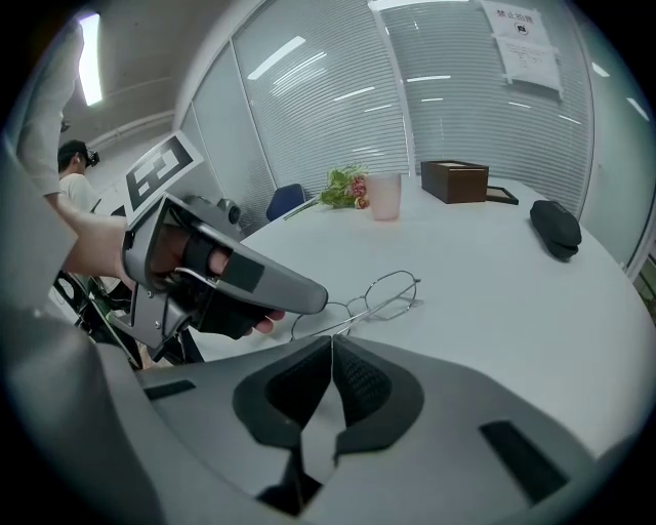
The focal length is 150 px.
Operator: What's the z-distance of the pink cup from the camera? [centimeters]
Robot: about 28.6 centimetres
Operator: How far is the pink cup at (385, 195) from the brown box at (453, 180)? [centimeters]
Robot: about 20.4 centimetres
Operator: Let's figure out how wide the pink cup is. [centimeters]
Robot: about 7.0 centimetres
Operator: How far away does the brown box sit from the point where this was shot? [centimeters]
Robot: about 30.1 centimetres
